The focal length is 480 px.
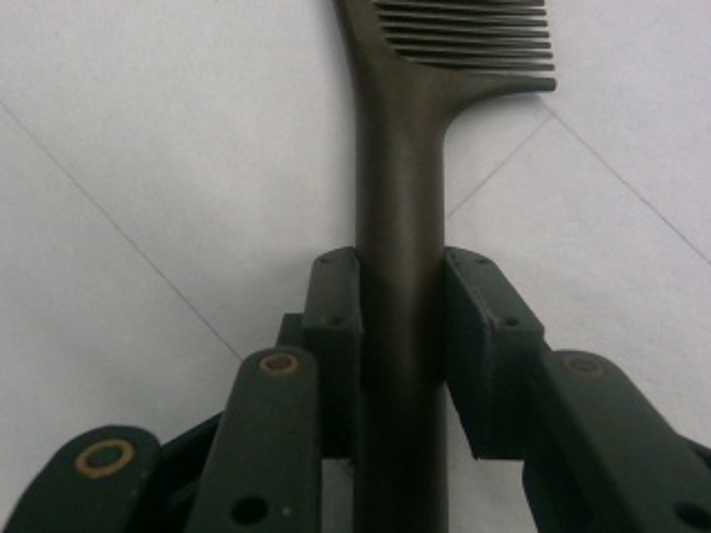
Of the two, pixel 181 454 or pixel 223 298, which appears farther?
pixel 223 298

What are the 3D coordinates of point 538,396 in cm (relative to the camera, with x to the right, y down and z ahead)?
(2.5, 1.8, 6.6)

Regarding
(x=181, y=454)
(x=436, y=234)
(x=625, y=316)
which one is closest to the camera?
(x=181, y=454)

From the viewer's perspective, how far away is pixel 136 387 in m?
0.11

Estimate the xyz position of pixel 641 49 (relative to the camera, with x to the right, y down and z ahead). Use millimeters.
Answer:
(68, -51, 114)

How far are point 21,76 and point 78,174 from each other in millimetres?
29

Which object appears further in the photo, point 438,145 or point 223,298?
point 223,298

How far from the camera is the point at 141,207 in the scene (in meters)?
0.12

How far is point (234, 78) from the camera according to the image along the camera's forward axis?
0.12 meters

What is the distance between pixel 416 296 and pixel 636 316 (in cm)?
6.0

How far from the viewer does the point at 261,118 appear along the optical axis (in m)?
0.12

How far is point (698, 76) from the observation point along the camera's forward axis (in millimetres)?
113

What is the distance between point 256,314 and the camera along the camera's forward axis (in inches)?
4.44

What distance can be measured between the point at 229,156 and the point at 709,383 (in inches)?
4.82

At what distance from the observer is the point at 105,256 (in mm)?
114

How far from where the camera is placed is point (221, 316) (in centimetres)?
11.3

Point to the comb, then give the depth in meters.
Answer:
[407,223], 0.086 meters
